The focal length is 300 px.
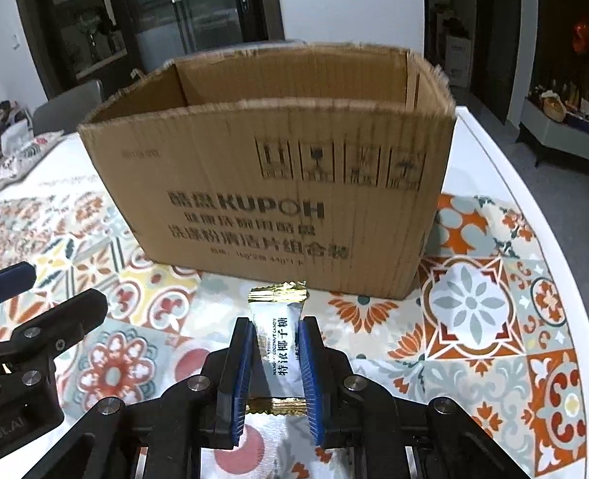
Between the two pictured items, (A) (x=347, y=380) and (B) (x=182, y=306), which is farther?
(B) (x=182, y=306)

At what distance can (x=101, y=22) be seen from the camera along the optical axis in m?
1.959

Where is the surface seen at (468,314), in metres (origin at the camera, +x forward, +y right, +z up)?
(0.202, 0.137, -0.057)

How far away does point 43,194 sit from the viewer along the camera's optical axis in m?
0.417

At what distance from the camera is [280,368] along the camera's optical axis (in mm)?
107

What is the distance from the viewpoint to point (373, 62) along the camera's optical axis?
21.6cm

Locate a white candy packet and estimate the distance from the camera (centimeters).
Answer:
[278,348], 11.0 centimeters

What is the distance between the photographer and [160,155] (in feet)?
0.520

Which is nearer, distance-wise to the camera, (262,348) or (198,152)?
(262,348)

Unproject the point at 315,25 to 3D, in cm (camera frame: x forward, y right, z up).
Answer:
(100.5, 10.0, 87.6)

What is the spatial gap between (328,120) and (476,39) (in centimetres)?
346.2

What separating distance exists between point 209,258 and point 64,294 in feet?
0.595

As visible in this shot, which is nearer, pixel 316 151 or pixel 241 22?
pixel 316 151

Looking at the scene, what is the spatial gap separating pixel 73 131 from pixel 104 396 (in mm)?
878

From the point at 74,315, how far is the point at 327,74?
25.3cm

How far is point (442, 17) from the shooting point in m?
2.332

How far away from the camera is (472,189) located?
30.7 cm

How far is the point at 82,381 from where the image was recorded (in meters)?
0.182

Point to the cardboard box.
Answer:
(271, 182)
